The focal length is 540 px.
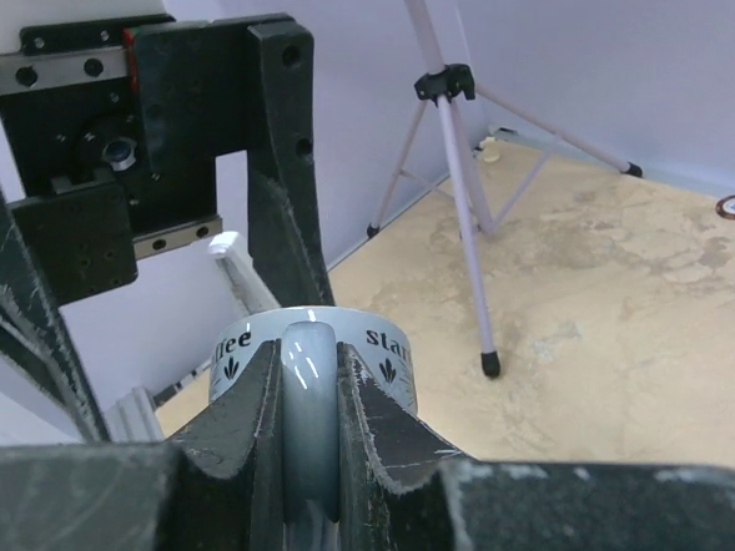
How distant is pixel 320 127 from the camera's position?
80.1 centimetres

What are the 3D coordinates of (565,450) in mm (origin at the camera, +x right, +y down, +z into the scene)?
(184, 164, 520)

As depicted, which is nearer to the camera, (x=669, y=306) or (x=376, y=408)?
(x=376, y=408)

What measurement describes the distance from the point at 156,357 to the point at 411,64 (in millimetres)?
594

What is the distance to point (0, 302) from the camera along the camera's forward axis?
0.146 meters

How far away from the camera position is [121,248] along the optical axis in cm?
20.5

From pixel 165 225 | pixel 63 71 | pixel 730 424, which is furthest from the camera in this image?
pixel 730 424

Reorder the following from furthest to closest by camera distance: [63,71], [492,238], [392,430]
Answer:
[492,238] → [63,71] → [392,430]

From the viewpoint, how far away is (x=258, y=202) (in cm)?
21.0

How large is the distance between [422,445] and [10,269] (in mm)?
131

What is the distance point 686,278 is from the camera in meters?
0.607

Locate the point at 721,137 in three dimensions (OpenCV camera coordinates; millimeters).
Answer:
(401, -157, 655)

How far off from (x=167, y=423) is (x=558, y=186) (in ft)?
2.117

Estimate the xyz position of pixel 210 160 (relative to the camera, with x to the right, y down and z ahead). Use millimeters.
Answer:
(-65, -48, 220)

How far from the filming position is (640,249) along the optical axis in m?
0.657

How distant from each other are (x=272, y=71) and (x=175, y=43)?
0.033 m

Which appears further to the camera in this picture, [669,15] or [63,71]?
[669,15]

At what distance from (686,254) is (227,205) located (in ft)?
1.884

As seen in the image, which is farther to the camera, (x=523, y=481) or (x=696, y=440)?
(x=696, y=440)

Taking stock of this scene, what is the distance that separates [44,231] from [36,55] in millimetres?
59

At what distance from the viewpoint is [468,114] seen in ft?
3.116

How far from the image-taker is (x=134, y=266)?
0.701 ft

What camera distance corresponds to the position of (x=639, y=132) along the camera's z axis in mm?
740
